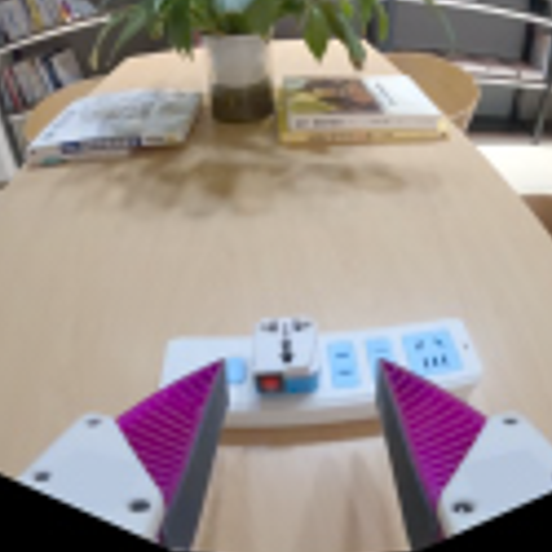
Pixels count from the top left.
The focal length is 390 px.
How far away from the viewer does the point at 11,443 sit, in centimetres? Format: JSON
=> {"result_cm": 20.9}
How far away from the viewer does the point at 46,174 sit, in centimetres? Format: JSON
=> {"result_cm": 46.4}
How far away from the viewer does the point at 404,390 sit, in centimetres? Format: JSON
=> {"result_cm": 13.4}
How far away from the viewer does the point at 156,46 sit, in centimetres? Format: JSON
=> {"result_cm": 173.5}
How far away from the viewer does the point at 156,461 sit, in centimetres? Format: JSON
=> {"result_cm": 9.5}
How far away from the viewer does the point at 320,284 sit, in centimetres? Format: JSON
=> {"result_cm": 30.9}
